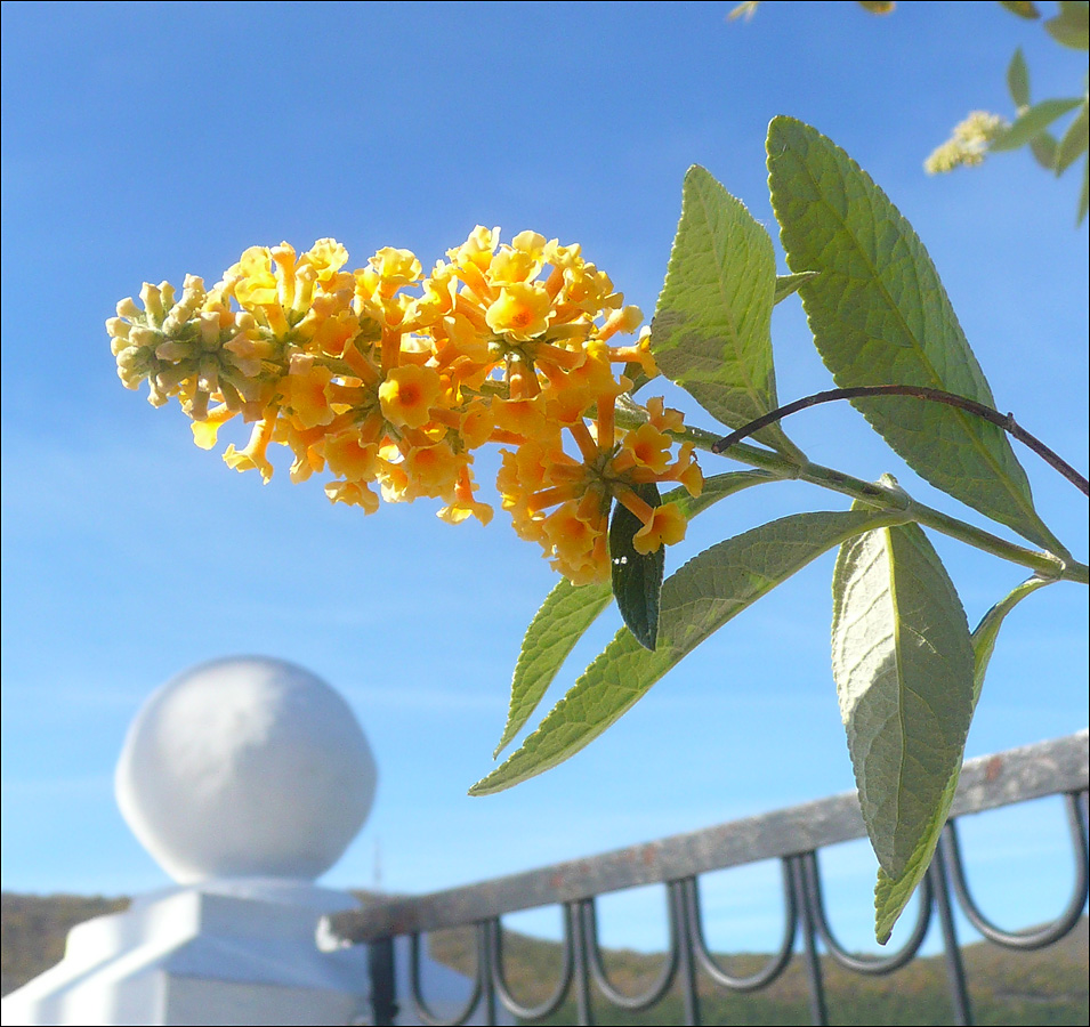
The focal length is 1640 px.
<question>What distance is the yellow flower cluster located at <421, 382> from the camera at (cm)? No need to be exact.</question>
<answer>That's 27 cm.</answer>
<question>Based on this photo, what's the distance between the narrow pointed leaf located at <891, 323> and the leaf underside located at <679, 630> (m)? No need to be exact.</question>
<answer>They're about 0.07 m apart.</answer>
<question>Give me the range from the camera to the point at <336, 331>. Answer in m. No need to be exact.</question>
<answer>I'd say 0.28 m.</answer>
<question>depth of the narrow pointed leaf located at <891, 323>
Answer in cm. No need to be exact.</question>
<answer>Its depth is about 31 cm.</answer>
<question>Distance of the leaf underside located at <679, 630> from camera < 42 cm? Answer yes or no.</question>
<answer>Yes.</answer>
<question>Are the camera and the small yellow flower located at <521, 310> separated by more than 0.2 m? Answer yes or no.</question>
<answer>Yes.</answer>
